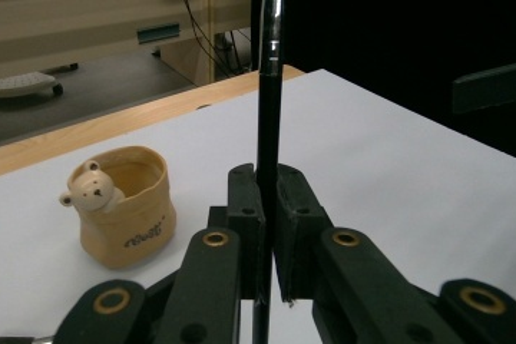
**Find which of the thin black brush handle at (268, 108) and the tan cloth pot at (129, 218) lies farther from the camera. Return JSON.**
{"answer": "tan cloth pot"}

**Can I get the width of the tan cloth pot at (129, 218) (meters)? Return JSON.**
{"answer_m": 0.078}

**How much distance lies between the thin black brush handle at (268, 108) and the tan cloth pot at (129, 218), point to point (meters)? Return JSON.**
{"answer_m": 0.182}

